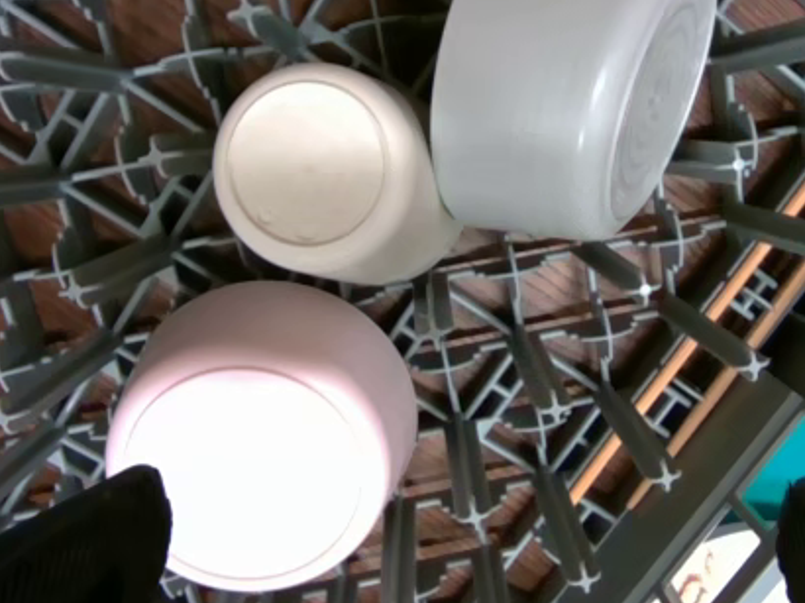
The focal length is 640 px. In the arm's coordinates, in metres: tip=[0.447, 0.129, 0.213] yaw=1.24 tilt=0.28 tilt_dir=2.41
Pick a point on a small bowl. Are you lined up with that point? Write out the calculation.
Small bowl: pixel (582, 12)
Going straight down, the gripper lands at: (426, 265)
Gap right in the image ≈ 0.035 m
Gap up in the image ≈ 0.085 m
Image right, in the arm's axes = (cos(yaw), sin(yaw)) = (cos(1.24), sin(1.24)) = (0.325, 0.946)
Image up, in the arm's axes = (-sin(yaw), cos(yaw)) = (-0.946, 0.325)
Move = gap right × image right + gap up × image up = 0.035 × (0.325, 0.946) + 0.085 × (-0.946, 0.325) = (-0.069, 0.061) m
Goal = tip + move = (0.447, 0.129) + (-0.069, 0.061) = (0.378, 0.190) m
Distance to move = √((-0.069)² + 0.061²) = 0.092 m
Lined up (within 0.02 m)? 0.092 ≥ 0.02, so no
